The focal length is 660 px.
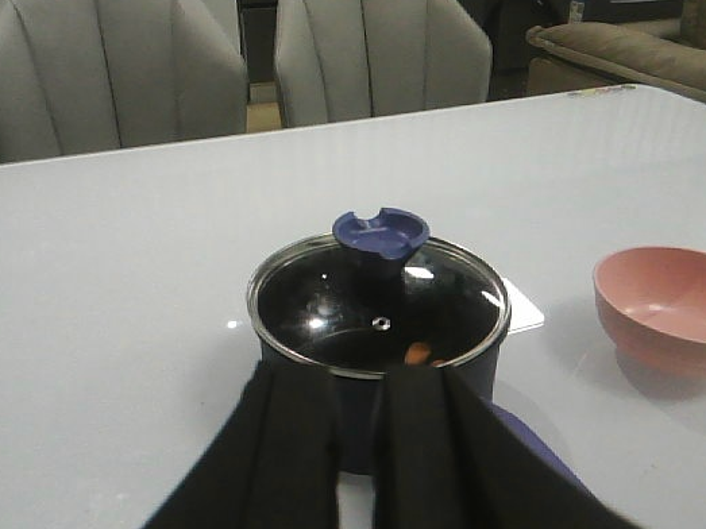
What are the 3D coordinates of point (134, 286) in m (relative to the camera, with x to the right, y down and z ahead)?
(-0.200, 0.020, 0.611)

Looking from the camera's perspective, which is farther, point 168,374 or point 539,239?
point 539,239

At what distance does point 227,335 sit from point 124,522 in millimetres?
180

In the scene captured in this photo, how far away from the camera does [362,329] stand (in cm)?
39.8

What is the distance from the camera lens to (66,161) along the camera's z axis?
864 millimetres

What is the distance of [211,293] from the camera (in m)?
0.598

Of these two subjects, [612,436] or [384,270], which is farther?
[612,436]

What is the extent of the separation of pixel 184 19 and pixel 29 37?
0.285m

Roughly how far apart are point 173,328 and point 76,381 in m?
0.086

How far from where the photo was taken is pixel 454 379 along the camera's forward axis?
10.8 cm

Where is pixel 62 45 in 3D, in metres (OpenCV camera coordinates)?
(-0.558, -0.422, 1.281)

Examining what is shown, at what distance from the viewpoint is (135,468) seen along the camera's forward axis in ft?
1.404

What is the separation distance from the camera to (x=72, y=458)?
0.436 m

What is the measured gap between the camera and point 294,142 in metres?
0.926

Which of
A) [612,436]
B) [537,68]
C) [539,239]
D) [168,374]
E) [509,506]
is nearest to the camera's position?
[509,506]

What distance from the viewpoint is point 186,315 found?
0.570 metres

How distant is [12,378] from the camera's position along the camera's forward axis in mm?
504

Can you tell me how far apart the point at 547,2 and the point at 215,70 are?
1373mm

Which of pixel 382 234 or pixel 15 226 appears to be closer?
pixel 382 234

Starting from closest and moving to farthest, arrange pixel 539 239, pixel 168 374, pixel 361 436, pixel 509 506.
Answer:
pixel 509 506 < pixel 361 436 < pixel 168 374 < pixel 539 239

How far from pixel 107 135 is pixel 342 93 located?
501 mm

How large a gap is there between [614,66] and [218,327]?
1.538 metres

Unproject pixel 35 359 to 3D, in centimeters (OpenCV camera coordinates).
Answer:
(-24.7, 7.4, 52.2)
